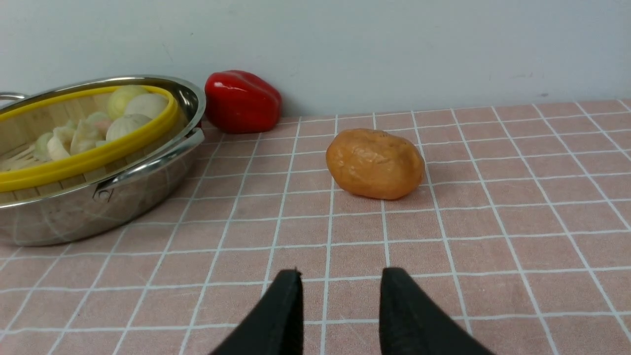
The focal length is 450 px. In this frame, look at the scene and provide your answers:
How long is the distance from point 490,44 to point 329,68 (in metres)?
0.195

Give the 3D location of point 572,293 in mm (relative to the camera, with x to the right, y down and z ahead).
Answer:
(169, 74, 308)

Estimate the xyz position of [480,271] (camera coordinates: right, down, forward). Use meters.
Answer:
(0.116, 0.064, 0.334)

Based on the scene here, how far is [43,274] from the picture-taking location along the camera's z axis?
0.385 m

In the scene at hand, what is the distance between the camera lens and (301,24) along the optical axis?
0.536 m

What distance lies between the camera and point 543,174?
42.6 centimetres

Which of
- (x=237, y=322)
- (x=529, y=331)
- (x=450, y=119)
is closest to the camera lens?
(x=529, y=331)

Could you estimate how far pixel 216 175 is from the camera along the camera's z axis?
19.54 inches

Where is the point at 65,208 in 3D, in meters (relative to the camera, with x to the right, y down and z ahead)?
(-0.216, 0.019, 0.374)

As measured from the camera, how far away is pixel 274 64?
569 mm

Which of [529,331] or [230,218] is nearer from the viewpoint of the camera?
[529,331]

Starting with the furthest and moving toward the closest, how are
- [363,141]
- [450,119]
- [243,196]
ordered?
[450,119] > [243,196] > [363,141]

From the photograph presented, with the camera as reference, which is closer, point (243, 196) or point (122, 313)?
point (122, 313)

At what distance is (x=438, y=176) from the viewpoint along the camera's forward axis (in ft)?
1.463

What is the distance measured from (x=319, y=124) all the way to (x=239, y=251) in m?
0.242

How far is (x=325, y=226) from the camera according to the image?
0.402m

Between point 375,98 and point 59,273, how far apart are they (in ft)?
1.323

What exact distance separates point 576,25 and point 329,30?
0.925 ft

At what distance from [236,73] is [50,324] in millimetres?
339

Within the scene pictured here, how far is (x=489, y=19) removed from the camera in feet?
1.692

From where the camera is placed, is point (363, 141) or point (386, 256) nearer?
point (386, 256)

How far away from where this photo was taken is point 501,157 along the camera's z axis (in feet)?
1.509

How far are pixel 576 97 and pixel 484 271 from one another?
0.349 metres
